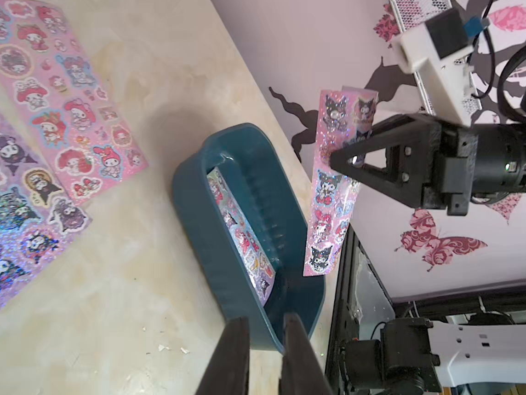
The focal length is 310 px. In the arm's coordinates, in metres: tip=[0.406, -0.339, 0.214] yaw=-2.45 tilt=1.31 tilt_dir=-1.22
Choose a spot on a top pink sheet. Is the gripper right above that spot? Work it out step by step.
Top pink sheet: at (22, 31)
Where the gripper would land: (12, 380)
Offset right in the image ≈ -0.099 m, after correcting for the viewing angle (in raw pixels, the point is right of the landing spot)
Offset up in the image ≈ 0.225 m
Image right, in the arm's axes = (cos(yaw), sin(yaw)) = (cos(-2.45), sin(-2.45)) = (-0.770, -0.638)
Image up, in the arm's axes = (-sin(yaw), cos(yaw)) = (0.638, -0.770)
Move = offset right * image right + offset up * image up = -0.099 * (-0.770, -0.638) + 0.225 * (0.638, -0.770) = (0.220, -0.110) m
Target = tip + move = (0.406, -0.339) + (0.220, -0.110) = (0.626, -0.449) m
Length of the move = sqrt(0.220^2 + (-0.110)^2) = 0.246 m
Lined up (within 0.02 m)? 0.246 >= 0.02, so no
